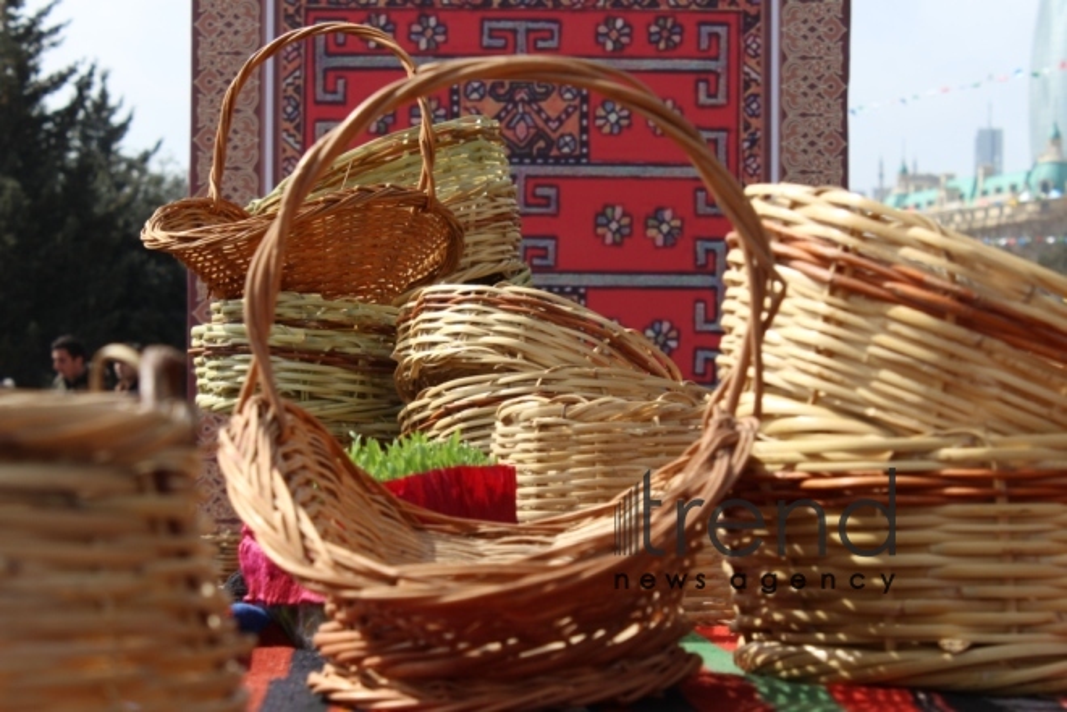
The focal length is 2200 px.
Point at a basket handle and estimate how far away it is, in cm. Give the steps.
Position in the image: (514, 70)
Edge pixels: (282, 201), (742, 196)
Apparent size = sqrt((742 - 282)^2 + (201 - 196)^2) = 460 px
True size ≈ 30.5 cm
Depth = focal length * true size / apparent size = 2200 * 30.5 / 460 = 145.9 cm
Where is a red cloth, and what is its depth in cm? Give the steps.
Position in the image: (416, 491)
Edge pixels: (244, 581), (513, 474)
Apparent size = sqrt((513 - 244)^2 + (581 - 474)^2) = 289 px
True size ≈ 23.2 cm
Depth = focal length * true size / apparent size = 2200 * 23.2 / 289 = 176.6 cm
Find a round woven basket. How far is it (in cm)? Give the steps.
Position in the image: (322, 227)
Edge pixels: (151, 217), (461, 227)
Apparent size = sqrt((461 - 151)^2 + (227 - 217)^2) = 310 px
True size ≈ 33.0 cm
Depth = focal length * true size / apparent size = 2200 * 33.0 / 310 = 234.2 cm
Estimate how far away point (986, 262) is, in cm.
151.0
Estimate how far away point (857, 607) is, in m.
1.537
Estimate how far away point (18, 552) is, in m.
1.141
